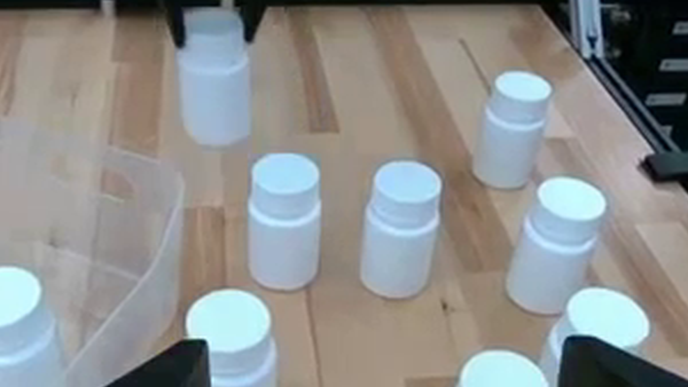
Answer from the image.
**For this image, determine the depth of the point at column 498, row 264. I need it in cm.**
approx. 45.2 centimeters

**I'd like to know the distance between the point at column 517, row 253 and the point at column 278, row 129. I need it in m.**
approx. 0.215 meters

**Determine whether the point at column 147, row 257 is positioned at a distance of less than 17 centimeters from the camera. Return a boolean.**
false

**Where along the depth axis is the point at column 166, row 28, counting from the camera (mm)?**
approx. 671 millimeters

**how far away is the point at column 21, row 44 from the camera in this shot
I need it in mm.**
approx. 631 millimeters

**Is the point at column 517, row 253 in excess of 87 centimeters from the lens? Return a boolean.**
false

